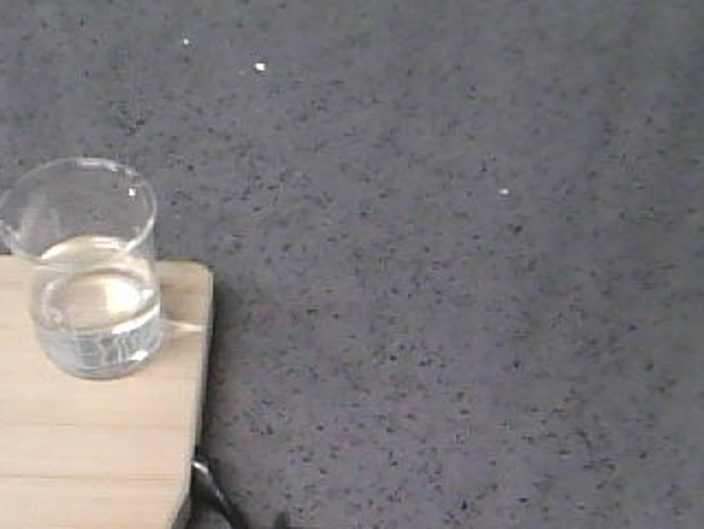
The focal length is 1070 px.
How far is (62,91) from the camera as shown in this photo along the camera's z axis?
1.637ft

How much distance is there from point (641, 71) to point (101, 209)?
293 millimetres

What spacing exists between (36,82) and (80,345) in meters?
0.203

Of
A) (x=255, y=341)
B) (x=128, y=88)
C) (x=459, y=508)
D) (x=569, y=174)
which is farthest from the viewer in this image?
(x=128, y=88)

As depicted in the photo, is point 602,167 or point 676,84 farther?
point 676,84

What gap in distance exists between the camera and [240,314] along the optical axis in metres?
0.407

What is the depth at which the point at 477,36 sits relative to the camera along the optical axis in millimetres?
540

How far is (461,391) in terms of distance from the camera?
1.265 feet

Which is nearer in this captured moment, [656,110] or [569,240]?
[569,240]

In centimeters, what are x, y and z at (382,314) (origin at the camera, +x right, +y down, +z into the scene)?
(1.2, 1.9, 41.0)

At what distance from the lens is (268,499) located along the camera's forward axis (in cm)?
35.0

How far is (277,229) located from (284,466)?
0.116m

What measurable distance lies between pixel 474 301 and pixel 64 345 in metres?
0.158

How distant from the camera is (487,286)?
16.63 inches

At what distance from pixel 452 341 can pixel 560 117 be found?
14.6cm

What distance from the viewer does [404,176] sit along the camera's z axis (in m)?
0.466

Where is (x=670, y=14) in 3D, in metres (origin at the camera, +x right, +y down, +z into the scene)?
(0.157, -0.124, 0.559)

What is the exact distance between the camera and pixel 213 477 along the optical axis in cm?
34.3

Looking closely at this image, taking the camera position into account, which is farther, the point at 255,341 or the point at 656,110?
the point at 656,110

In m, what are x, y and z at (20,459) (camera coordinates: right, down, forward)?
(-0.106, 0.062, 0.334)

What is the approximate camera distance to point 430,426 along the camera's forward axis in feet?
1.227

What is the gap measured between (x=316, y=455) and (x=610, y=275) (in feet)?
0.473

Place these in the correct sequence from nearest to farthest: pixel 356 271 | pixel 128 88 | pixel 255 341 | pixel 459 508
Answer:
pixel 459 508, pixel 255 341, pixel 356 271, pixel 128 88
